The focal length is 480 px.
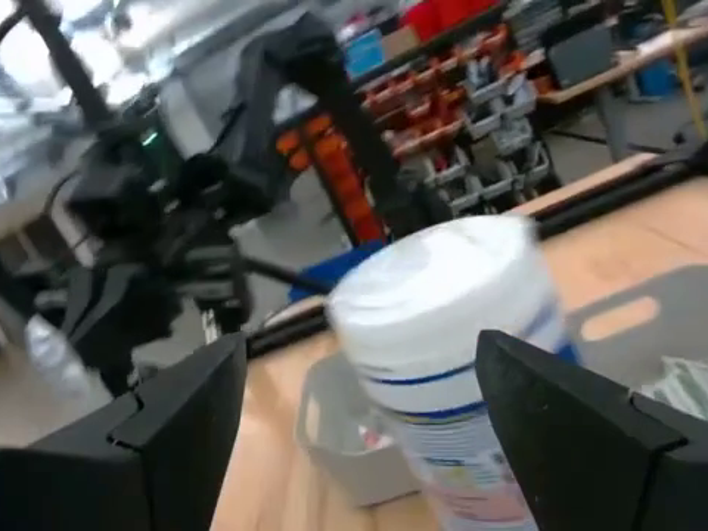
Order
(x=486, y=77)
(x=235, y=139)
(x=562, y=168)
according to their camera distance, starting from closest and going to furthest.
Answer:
(x=235, y=139)
(x=486, y=77)
(x=562, y=168)

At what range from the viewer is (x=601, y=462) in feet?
0.228

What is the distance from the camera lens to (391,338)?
0.698 feet

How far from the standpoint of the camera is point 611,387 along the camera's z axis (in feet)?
0.258

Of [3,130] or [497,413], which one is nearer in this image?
[497,413]

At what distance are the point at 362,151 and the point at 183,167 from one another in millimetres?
328

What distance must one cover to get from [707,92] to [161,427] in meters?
3.752

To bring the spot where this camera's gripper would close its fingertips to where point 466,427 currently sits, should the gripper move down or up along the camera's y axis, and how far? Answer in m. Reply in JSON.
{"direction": "down", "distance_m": 0.055}

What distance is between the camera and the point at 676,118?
9.483ft

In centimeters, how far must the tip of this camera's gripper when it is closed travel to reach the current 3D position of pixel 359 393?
41.1

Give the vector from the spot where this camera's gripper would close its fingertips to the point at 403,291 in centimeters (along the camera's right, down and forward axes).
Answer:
(2.2, -0.7, 11.7)

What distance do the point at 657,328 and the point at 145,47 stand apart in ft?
13.571

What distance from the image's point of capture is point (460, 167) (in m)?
2.464

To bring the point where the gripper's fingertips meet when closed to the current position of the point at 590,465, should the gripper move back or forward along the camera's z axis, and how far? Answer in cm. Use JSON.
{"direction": "back", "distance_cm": 3.8}

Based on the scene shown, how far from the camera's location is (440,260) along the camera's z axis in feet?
0.776

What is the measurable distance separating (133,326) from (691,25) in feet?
8.041

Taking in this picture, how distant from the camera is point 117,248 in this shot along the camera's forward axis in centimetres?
32.3

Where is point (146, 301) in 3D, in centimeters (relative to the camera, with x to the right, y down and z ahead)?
(-14.1, 2.4, 31.1)

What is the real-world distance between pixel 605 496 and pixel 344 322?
16.8 cm

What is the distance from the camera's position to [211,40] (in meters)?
3.674

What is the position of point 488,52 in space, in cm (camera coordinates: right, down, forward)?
(59.2, -94.5, 216.2)

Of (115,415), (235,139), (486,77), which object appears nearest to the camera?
(115,415)

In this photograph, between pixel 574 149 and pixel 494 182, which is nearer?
pixel 494 182

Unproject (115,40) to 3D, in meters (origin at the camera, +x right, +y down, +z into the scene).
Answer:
(-1.854, -1.752, 3.535)

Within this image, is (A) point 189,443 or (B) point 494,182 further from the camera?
(B) point 494,182

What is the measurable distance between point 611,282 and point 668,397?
0.687 ft

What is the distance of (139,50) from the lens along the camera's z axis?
3.615 metres
